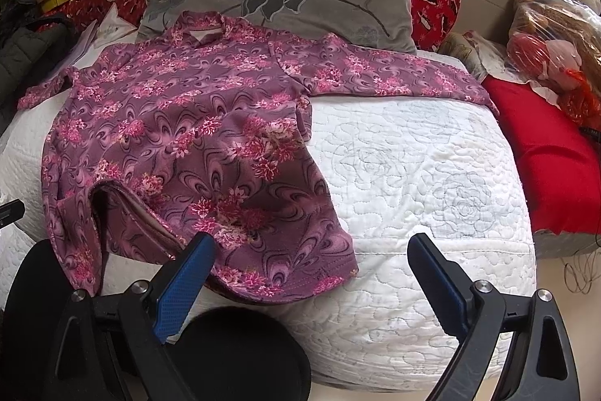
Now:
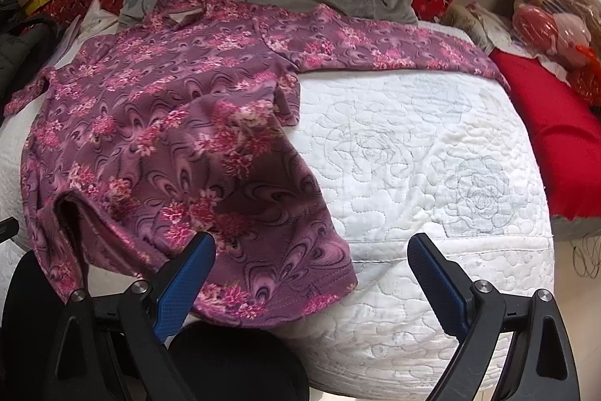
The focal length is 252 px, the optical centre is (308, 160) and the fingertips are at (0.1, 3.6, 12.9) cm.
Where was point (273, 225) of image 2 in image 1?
[289, 220]
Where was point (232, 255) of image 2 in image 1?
[253, 245]
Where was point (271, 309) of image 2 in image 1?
[287, 289]
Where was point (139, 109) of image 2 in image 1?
[168, 117]
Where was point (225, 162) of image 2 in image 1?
[254, 166]
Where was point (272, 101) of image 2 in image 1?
[295, 119]
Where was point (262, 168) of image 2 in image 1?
[284, 172]
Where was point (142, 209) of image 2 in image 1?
[171, 204]
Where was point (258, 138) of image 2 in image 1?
[283, 147]
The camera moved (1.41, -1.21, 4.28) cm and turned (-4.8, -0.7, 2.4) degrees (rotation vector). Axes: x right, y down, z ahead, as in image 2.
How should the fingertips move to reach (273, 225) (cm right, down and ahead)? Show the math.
Same point in image 1: (289, 220)
Lens distortion: small
Without the rotation = (289, 220) rotated by (4.8, 0.7, -2.4) degrees = (294, 199)
Parallax in y = 199 - 225 = -26 px
Pixels from centre = 199 - 160 = 39 px
Depth = (focal length × move down - pixels from centre × move ahead) / parallax = (252 × (-1.21) - 39 × 4.28) / (-26) = (-304.92 - 166.92) / (-26) = -471.84 / (-26) = 18.1 cm
Right of the camera = (x - centre x) × depth / focal length = (273 - 308) × 18.1 / 252 = -2.5 cm
Down from the camera = (y - centre y) × depth / focal length = (225 - 160) × 18.1 / 252 = 4.7 cm
From the fingertips = (right, down, depth) - fingertips = (-2.5, 4.7, 18.1) - (0.1, 3.6, 12.9) = (-2.6, 1.1, 5.2) cm
Between the fingers? no
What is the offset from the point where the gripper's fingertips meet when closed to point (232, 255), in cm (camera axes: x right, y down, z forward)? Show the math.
Same point in image 1: (253, 245)
Lens distortion: small
Without the rotation = (253, 245) rotated by (4.8, 0.7, -2.4) degrees = (261, 224)
Parallax in y = 224 - 255 = -31 px
Pixels from centre = 224 - 160 = 64 px
Depth = (focal length × move down - pixels from centre × move ahead) / parallax = (252 × (-1.21) - 64 × 4.28) / (-31) = (-304.92 - 273.92) / (-31) = -578.84 / (-31) = 18.7 cm
Right of the camera ≈ -6.2 cm
Down from the camera ≈ 7.7 cm
From the fingertips = (right, down, depth) - fingertips = (-6.2, 7.7, 18.7) - (0.1, 3.6, 12.9) = (-6.3, 4.1, 5.8) cm
Between the fingers? no
